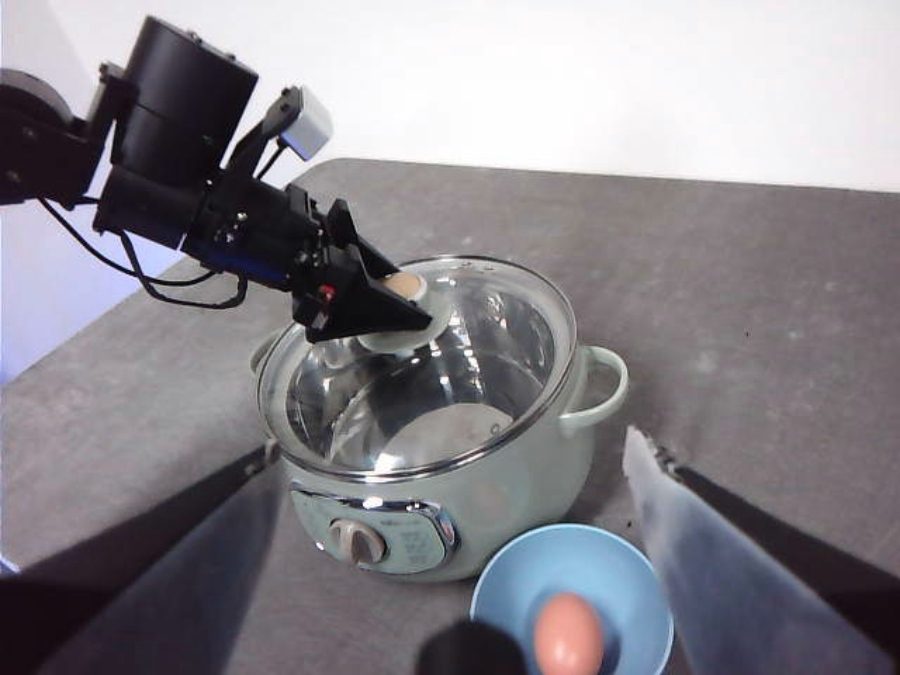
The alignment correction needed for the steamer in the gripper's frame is 1.5 inches right and 6.3 inches down.
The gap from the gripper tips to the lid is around 15.9 inches.
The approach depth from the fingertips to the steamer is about 9.0 inches.
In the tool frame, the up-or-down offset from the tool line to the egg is 9.2 inches down.
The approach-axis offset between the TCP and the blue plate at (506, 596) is 8.3 inches.
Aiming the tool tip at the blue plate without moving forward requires 1.2 inches right and 9.3 inches down.
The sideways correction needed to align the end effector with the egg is 2.6 inches right.
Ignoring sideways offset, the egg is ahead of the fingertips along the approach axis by 7.0 inches.
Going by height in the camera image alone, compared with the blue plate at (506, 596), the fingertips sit higher.
